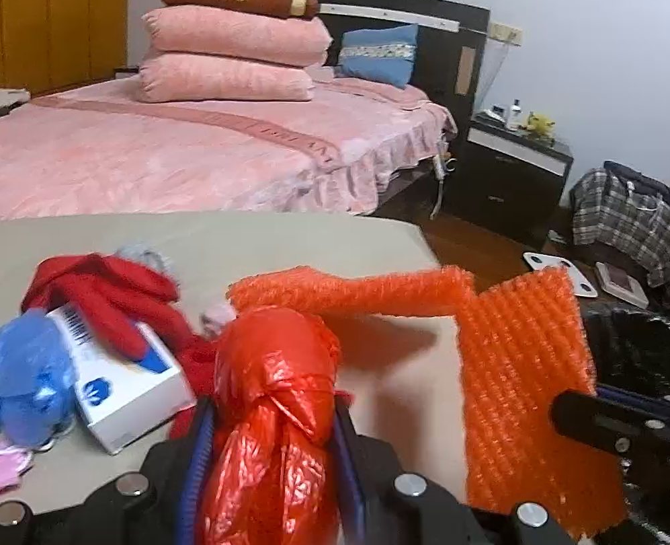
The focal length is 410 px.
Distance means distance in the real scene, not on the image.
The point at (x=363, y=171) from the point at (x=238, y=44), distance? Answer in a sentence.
It comes to 610 mm.
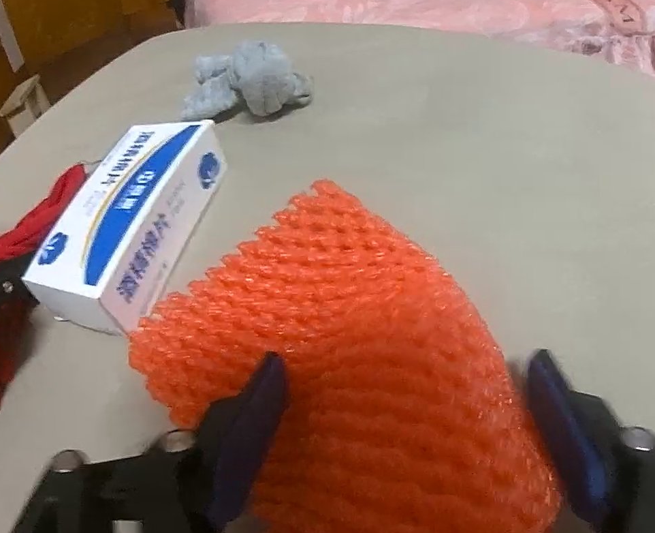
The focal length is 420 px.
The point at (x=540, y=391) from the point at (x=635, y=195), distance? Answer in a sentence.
It comes to 123 mm.
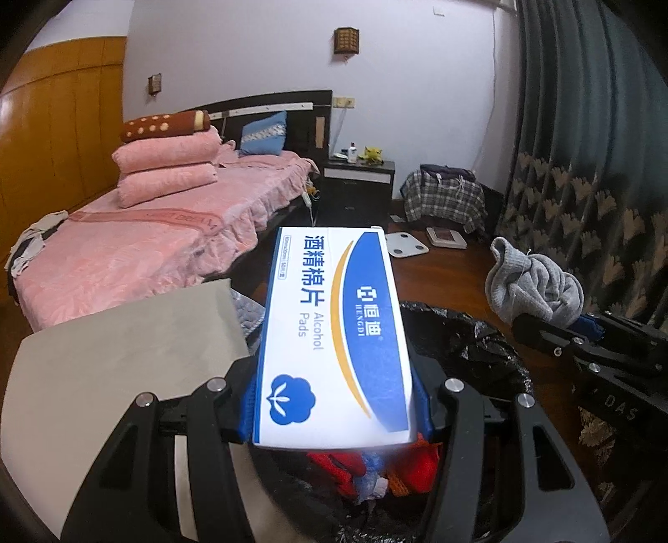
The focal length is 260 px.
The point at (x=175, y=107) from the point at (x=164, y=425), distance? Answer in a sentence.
It comes to 3042 mm.
